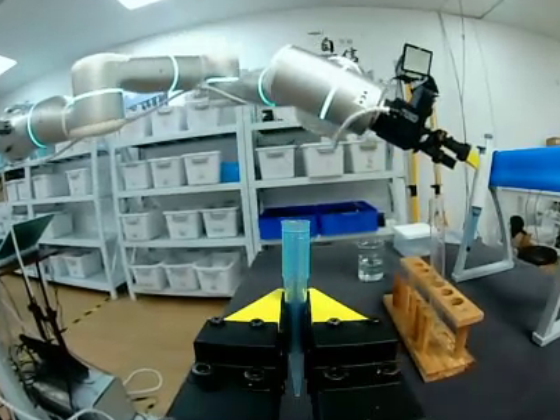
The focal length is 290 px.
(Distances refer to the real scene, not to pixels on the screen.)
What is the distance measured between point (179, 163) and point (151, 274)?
3.098 feet

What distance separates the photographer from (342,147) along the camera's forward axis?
1.965 m

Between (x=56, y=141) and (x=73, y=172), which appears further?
(x=73, y=172)

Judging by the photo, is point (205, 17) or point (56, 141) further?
point (205, 17)

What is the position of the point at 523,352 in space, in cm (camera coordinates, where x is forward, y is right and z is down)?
(24.5, 31.0, 19.7)

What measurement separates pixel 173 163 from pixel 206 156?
0.304 m

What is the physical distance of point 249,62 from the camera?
2.488 metres

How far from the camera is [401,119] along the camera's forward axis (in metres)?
0.423

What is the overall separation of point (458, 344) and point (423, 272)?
0.505 feet

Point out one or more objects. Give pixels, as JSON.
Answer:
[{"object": "rack", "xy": [437, 312]}]

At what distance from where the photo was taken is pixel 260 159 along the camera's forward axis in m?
2.081

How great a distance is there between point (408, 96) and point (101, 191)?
272.9cm

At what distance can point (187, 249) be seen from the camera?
2.599 m

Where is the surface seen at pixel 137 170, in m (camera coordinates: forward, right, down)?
(2.227, -1.197, -0.310)

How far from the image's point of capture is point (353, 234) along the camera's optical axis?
2.030 meters

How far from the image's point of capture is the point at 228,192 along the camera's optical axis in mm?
2621

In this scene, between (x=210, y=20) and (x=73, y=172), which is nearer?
(x=73, y=172)

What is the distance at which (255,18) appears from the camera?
2.426 meters
